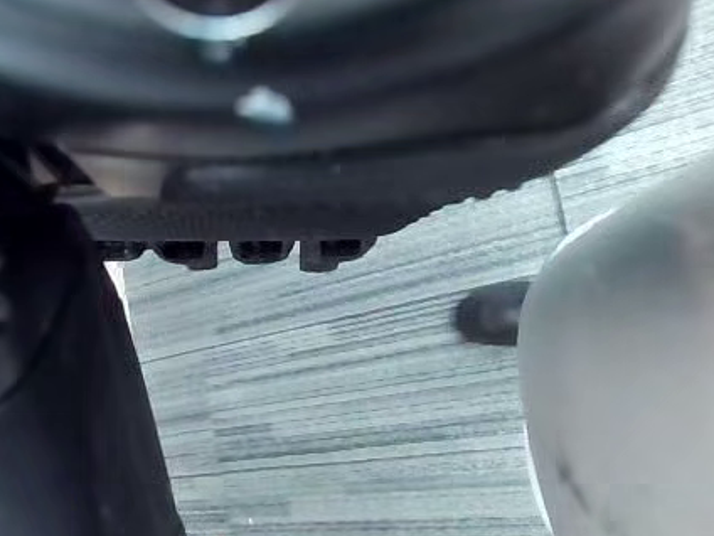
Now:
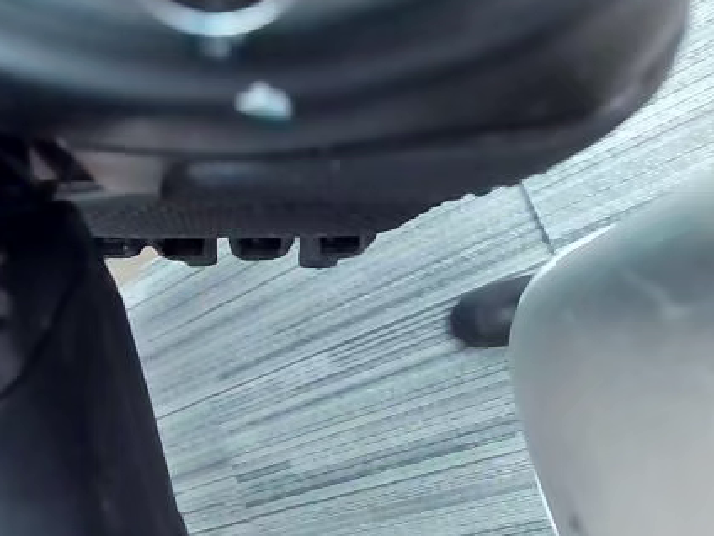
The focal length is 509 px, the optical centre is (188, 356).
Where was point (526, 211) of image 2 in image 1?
[554, 215]
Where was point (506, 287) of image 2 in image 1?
[518, 287]
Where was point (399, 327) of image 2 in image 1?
[403, 311]
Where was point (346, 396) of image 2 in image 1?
[338, 370]
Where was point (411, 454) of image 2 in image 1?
[392, 435]
